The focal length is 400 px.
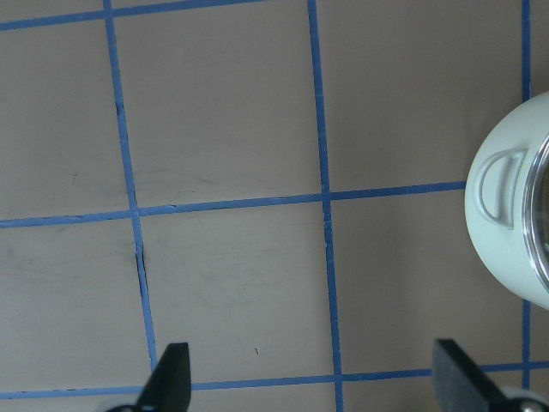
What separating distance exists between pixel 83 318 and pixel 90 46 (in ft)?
1.118

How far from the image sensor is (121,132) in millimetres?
484

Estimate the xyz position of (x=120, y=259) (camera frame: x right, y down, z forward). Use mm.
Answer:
(-201, 69, 505)

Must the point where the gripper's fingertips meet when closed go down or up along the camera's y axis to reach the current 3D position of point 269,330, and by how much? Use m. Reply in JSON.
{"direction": "down", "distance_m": 0.103}

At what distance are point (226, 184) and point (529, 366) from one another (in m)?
0.446

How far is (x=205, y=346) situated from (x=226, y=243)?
0.461 feet

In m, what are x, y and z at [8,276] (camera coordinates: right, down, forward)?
(-0.352, 0.093, 0.515)

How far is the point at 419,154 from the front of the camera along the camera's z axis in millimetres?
472

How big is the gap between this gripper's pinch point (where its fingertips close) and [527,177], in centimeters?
29.4

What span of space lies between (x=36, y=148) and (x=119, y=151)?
105 millimetres

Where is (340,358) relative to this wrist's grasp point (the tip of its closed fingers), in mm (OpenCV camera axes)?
(68, 139, 350)

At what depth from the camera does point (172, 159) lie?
1.593 ft

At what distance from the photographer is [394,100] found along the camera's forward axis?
466 mm

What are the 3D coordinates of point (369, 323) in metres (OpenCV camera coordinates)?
(0.115, 0.149, 0.503)

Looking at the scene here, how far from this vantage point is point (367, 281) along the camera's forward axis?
19.52 inches

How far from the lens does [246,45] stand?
0.464 m

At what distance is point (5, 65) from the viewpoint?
18.81 inches

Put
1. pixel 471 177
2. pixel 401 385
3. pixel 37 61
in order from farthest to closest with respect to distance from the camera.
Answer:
pixel 401 385
pixel 37 61
pixel 471 177

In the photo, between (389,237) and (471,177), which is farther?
(389,237)

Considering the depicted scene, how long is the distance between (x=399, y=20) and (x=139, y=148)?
13.44 inches

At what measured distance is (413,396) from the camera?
0.513 meters

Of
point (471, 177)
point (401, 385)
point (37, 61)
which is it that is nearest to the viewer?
point (471, 177)

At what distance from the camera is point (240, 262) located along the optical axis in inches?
19.66

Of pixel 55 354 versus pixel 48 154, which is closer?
pixel 48 154

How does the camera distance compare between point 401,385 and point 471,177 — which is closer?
point 471,177

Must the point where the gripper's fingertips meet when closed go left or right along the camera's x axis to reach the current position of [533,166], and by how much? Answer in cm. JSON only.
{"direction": "right", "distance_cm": 21.3}

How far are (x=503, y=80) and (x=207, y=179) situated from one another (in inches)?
14.43
